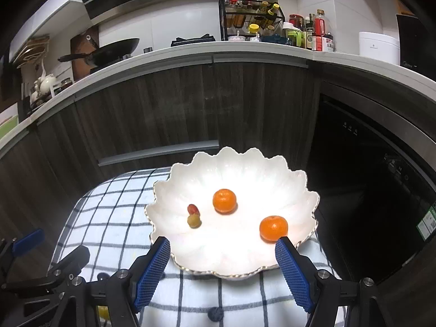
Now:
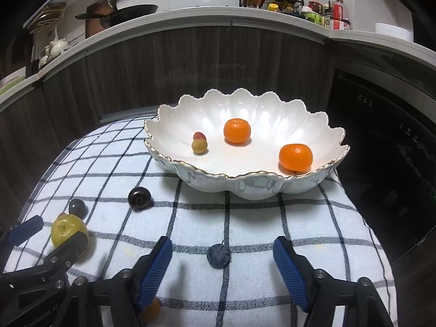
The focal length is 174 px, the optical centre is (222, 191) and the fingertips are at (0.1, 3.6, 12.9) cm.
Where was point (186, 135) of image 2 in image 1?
[181, 208]
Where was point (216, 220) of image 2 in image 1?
[212, 288]
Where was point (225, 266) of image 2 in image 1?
[220, 320]
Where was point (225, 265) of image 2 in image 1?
[220, 319]
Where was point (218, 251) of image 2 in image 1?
[215, 311]
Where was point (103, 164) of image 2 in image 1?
[113, 233]
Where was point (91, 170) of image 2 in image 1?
[104, 239]
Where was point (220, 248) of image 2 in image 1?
[216, 310]
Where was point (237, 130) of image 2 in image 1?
[224, 203]
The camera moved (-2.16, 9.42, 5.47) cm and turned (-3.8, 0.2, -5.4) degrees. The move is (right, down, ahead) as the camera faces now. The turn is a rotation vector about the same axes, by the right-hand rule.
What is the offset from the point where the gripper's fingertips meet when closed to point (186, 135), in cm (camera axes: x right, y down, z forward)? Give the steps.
In image 1: (181, 208)
Lens distortion: small
Corrected for the turn = (181, 208) rotated by (3.8, -0.2, 5.4) degrees = (180, 192)
Disparity in y = 192 - 135 = 57 px
Pixels from centre = 192 - 191 = 1 px
Depth = (focal length * move down - pixels from centre * move ahead) / disparity = (174 * 9.42 - 1 * 5.47) / 57 = (1639.08 - 5.47) / 57 = 1633.61 / 57 = 28.7 cm
Right of the camera ≈ -6.3 cm
Down from the camera ≈ -9.6 cm
Offset = (right, down, depth) - fingertips = (-6.3, -9.6, 28.7) - (0.1, 3.6, 12.9) = (-6.4, -13.2, 15.8) cm
Would closing now pinch that exact spot? no
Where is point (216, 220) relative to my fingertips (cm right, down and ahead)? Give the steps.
In image 1: (212, 288)
Lens distortion: too large to triangulate
Depth ≈ 18.0 cm
Right of the camera = (x - centre x) * depth / focal length = (216 - 222) * 18.0 / 174 = -0.6 cm
Down from the camera = (y - centre y) * depth / focal length = (220 - 191) * 18.0 / 174 = 3.0 cm
Offset = (right, down, depth) - fingertips = (-0.6, 3.0, 18.0) - (0.1, 3.6, 12.9) = (-0.7, -0.6, 5.1) cm
Would closing now pinch that exact spot? no
